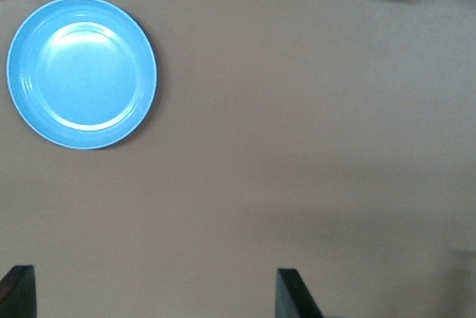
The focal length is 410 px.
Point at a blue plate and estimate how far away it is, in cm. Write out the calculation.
Position in the image: (81, 63)
Endpoints: (7, 73), (156, 73)
Size in pixels = 156 - 7 = 149 px
Physical size ≈ 19.6 cm
Depth = focal length · physical size / size in pixels = 410 · 19.6 / 149 = 53.9 cm
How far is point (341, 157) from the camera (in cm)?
55.5
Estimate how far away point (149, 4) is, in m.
0.54
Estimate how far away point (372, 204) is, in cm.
56.3
